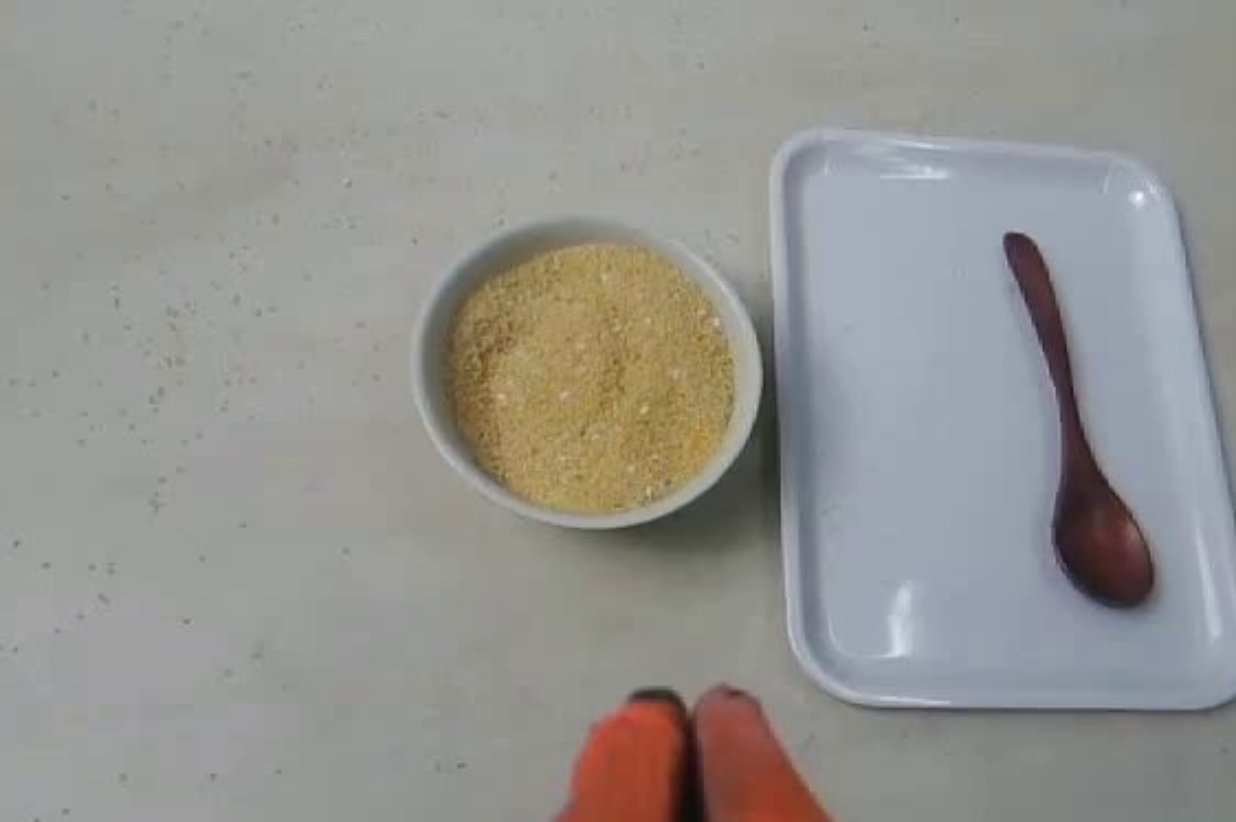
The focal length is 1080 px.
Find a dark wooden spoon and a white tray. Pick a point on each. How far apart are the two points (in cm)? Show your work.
Dark wooden spoon: at (1072, 429), depth ≈ 46.0 cm
White tray: at (907, 440), depth ≈ 46.2 cm
Offset across the image ≈ 6.9 cm
Depth offset = 46.2 - 46.0 = 0.2 cm
Distance = √(offset across the image² + depth offset²) = √(6.9² + 0.2²) = 6.9 cm
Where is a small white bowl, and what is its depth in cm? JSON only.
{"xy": [434, 330], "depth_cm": 39.5}
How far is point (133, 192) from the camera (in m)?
0.453
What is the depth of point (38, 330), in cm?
42.8
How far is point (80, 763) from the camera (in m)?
0.379
